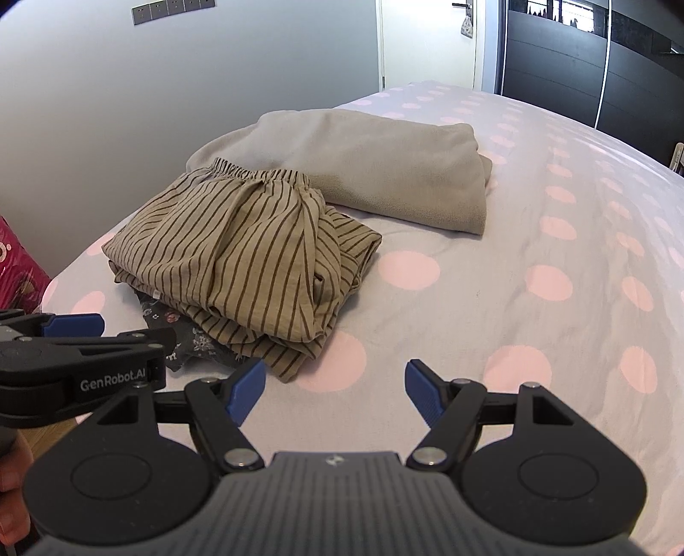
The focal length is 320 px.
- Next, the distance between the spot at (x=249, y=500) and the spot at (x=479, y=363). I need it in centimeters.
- 29.1cm.
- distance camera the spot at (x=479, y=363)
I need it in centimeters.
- 28.8cm.
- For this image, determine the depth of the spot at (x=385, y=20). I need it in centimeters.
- 172.0cm.
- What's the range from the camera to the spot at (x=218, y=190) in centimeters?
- 34.0cm.
